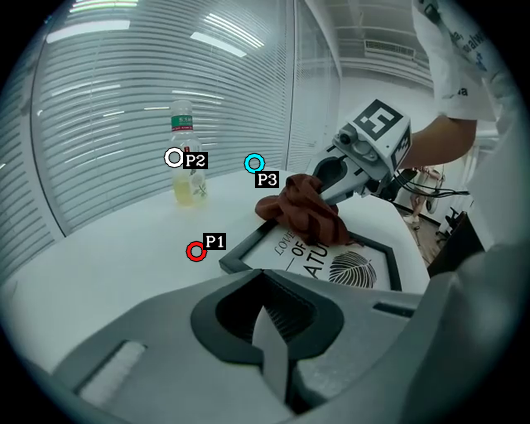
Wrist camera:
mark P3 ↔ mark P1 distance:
598 millimeters
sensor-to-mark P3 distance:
657 millimeters
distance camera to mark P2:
202 millimeters
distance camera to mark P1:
152 millimeters
